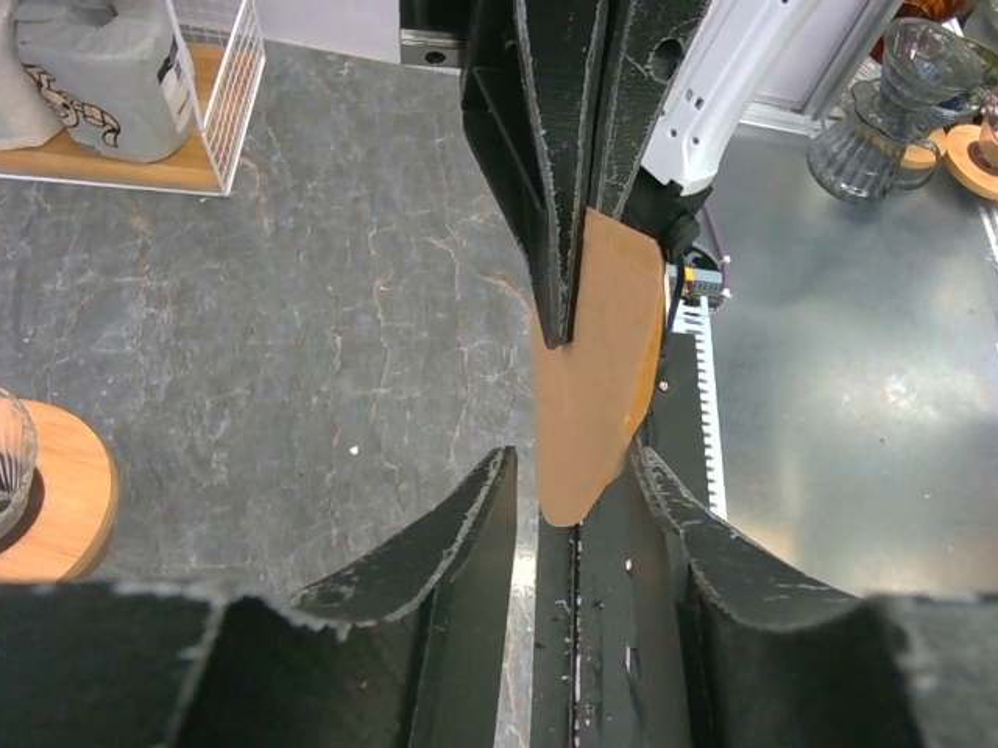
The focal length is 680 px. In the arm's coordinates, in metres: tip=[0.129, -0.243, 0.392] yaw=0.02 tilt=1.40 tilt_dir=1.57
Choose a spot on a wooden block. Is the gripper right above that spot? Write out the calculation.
Wooden block: pixel (593, 374)
Going straight down, the gripper lands at: (480, 664)
Gap right in the image: about 0.007 m
Gap up in the image: about 0.026 m
Image right, in the arm's axes = (cos(yaw), sin(yaw)) = (cos(0.02), sin(0.02)) = (1.000, 0.020)
Image up, in the arm's axes = (-sin(yaw), cos(yaw)) = (-0.020, 1.000)
Move = gap right * image right + gap up * image up = 0.007 * (1.000, 0.020) + 0.026 * (-0.020, 1.000) = (0.006, 0.026) m
Goal = tip + move = (0.129, -0.243) + (0.006, 0.026) = (0.135, -0.217) m
Distance to move = sqrt(0.006^2 + 0.026^2) = 0.027 m
Lined up (within 0.02 m)? 0.027 >= 0.02, so no
